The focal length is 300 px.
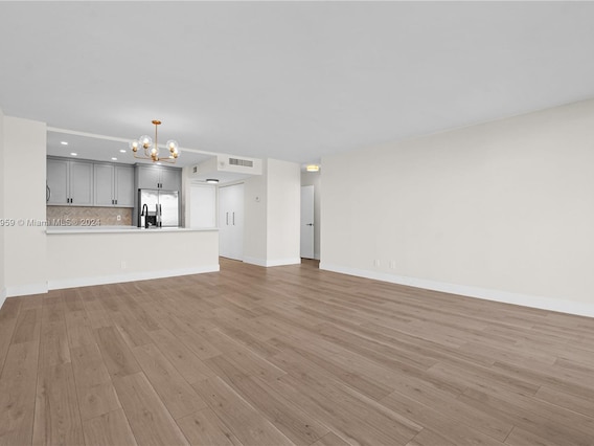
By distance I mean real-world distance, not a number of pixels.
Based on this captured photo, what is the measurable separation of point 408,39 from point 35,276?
19.0ft

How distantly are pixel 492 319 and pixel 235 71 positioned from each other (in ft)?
13.3

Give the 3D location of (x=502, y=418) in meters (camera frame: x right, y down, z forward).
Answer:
(1.24, 1.17, 1.76)

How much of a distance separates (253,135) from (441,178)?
338 centimetres

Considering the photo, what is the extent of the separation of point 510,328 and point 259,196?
19.1ft

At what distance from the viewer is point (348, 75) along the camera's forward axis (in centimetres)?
304

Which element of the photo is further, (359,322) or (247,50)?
(359,322)

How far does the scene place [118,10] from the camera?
2127 mm

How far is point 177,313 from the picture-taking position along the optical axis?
3675 millimetres

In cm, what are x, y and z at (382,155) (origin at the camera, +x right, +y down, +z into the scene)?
(171, -135, 590)

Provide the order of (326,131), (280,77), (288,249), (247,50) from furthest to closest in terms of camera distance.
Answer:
(288,249), (326,131), (280,77), (247,50)

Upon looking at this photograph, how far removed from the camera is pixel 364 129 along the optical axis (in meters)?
4.89

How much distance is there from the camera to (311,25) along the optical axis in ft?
7.42

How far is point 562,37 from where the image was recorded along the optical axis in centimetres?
236

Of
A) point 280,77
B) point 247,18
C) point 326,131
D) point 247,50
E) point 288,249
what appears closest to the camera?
point 247,18

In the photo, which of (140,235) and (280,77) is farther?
(140,235)

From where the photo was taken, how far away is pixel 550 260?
12.8 feet

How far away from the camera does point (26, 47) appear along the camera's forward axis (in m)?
2.60

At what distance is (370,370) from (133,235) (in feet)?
16.4

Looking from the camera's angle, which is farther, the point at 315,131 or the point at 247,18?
the point at 315,131

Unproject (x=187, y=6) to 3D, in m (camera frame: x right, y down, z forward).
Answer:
(-0.76, -1.51, 2.08)

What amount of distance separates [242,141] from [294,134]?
1.19 metres

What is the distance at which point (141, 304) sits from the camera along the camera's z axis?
4071 mm
